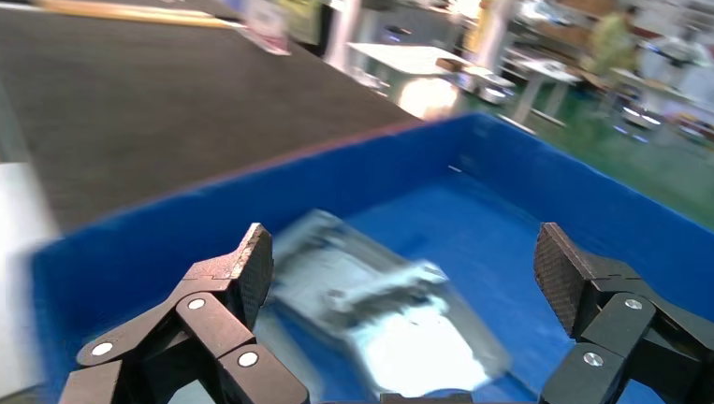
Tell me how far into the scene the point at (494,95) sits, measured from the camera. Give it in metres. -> The depth is 4.17m.
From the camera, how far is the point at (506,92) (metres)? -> The camera is 4.19m from the point at (506,92).
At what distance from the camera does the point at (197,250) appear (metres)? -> Its depth is about 0.34m.
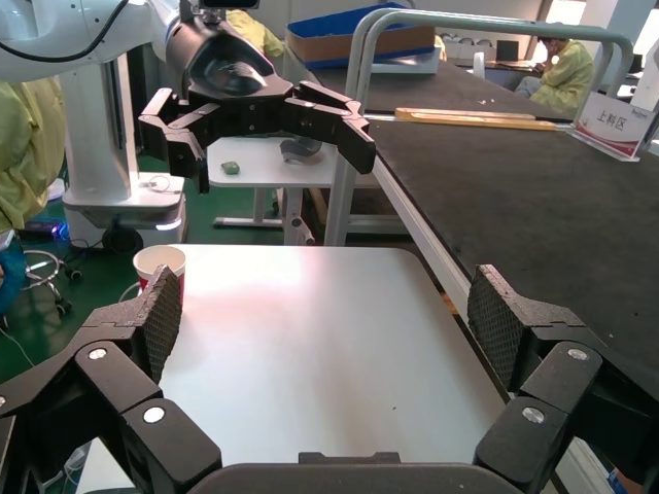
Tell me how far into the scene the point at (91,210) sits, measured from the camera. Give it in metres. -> The depth is 2.05m.
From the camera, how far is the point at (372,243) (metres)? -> The camera is 1.30m from the point at (372,243).
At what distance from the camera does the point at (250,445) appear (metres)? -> Its depth is about 0.56m.
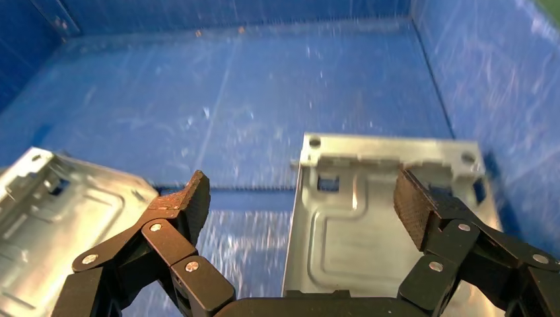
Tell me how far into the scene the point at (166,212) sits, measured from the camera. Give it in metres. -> The depth is 0.11m.
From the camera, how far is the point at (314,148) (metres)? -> The camera is 0.22m from the point at (314,148).
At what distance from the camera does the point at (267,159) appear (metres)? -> Its depth is about 0.26m.
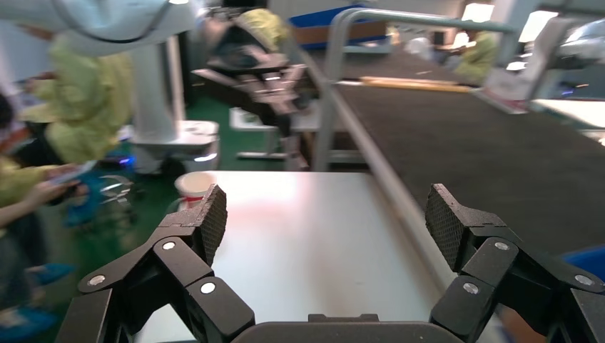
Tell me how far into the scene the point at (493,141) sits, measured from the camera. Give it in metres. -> The depth is 0.75m.
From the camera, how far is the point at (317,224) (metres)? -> The camera is 0.78m from the point at (317,224).
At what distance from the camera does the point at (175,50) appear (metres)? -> Its depth is about 2.01m.
